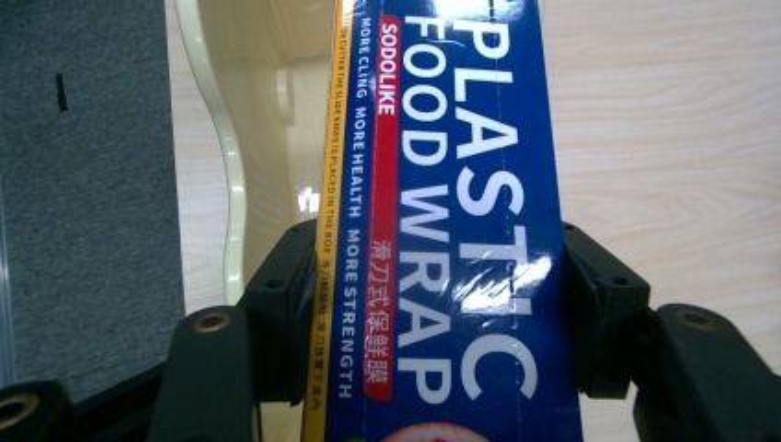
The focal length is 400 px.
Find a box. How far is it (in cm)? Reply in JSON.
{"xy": [441, 354], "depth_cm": 8.0}
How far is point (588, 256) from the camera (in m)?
0.084
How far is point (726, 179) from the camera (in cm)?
42.1
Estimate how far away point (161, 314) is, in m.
0.955
